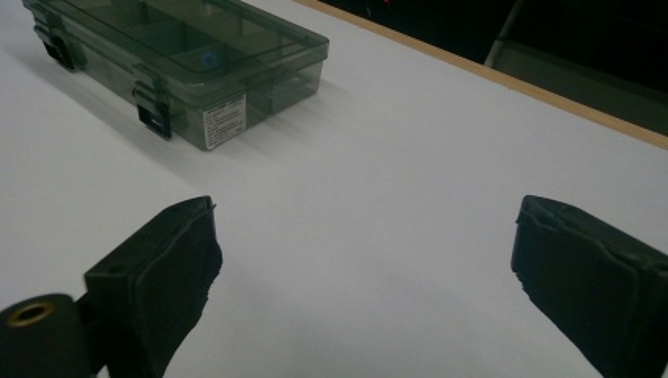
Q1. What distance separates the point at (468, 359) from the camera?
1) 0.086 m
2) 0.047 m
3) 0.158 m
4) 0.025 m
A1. 3)

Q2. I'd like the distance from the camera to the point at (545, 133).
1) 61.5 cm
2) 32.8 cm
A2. 2)

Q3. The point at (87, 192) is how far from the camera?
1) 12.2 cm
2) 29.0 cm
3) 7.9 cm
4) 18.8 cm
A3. 4)

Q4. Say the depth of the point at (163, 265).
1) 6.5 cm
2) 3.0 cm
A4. 1)

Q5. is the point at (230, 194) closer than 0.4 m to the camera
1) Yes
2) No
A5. 1)

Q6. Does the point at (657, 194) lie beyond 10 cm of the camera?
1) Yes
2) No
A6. 1)

